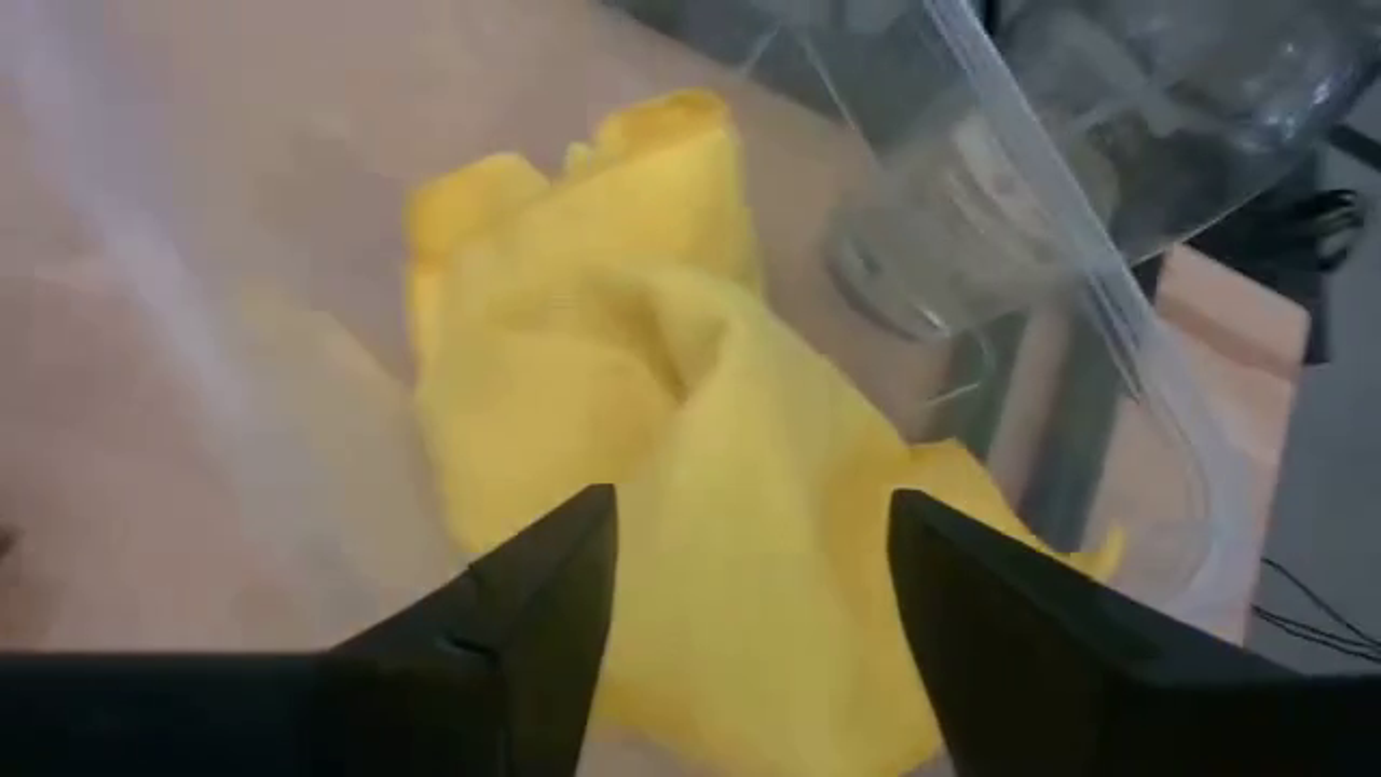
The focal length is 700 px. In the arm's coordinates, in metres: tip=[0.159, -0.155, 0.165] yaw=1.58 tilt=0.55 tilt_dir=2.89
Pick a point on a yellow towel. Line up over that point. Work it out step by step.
Yellow towel: at (616, 370)
Where the gripper would land: (702, 510)
Gap right in the image ≈ -0.020 m
Gap up in the image ≈ 0.040 m
Image right, in the arm's axes = (cos(yaw), sin(yaw)) = (cos(1.58), sin(1.58)) = (-0.009, 1.000)
Image up, in the arm's axes = (-sin(yaw), cos(yaw)) = (-1.000, -0.009)
Move = gap right × image right + gap up × image up = -0.020 × (-0.009, 1.000) + 0.040 × (-1.000, -0.009) = (-0.040, -0.020) m
Target = tip + move = (0.159, -0.155) + (-0.040, -0.020) = (0.119, -0.175) m
Distance to move = √((-0.040)² + (-0.020)²) = 0.045 m
Lined up before the move (within 0.02 m)? 0.045 ≥ 0.02, so no
